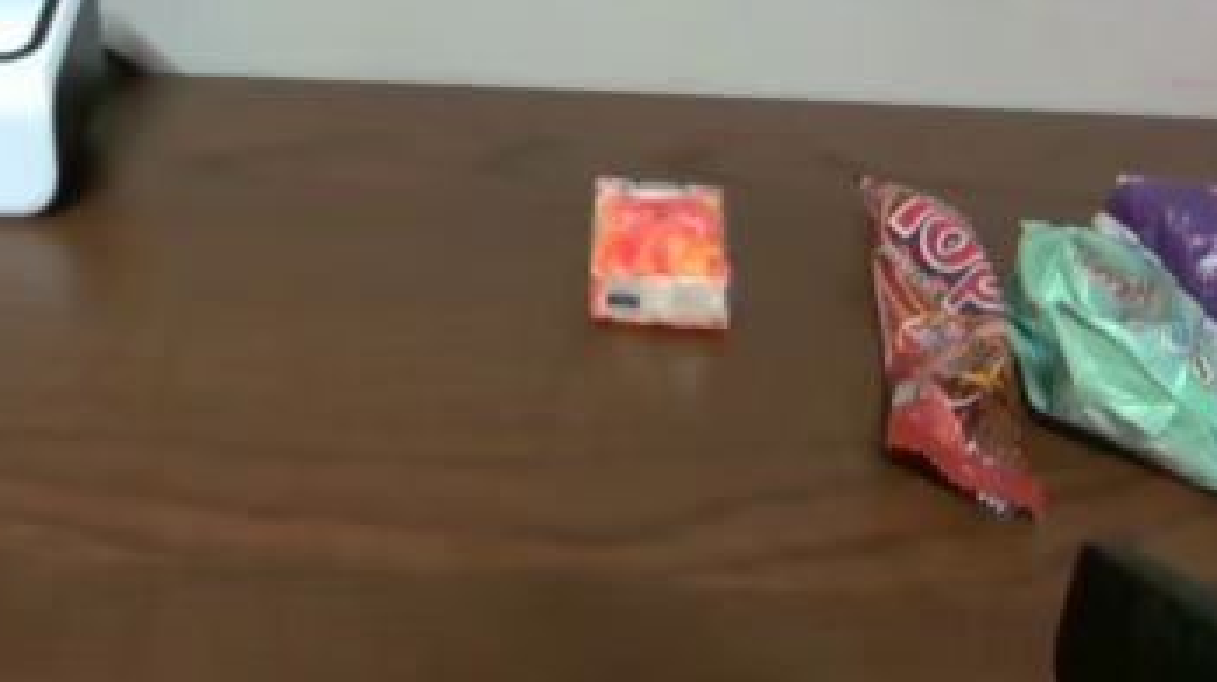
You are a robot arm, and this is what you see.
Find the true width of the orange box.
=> 2.0in
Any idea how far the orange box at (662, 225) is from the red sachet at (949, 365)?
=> 4.6in
